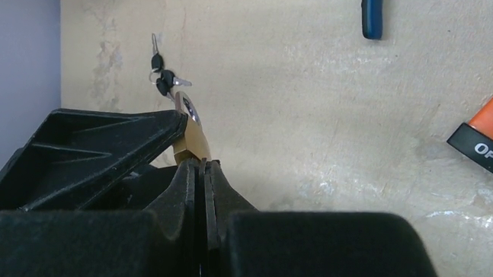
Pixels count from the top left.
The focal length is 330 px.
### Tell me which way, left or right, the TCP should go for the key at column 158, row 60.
left

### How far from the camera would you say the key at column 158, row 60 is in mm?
~440 mm

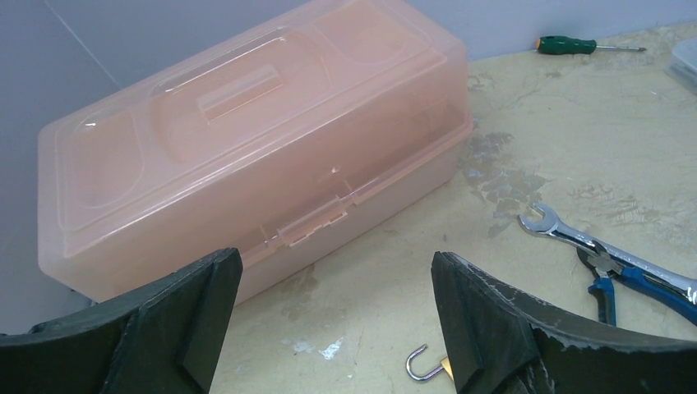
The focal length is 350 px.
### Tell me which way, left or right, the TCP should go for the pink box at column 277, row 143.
left

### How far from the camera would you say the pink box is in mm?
~291 mm

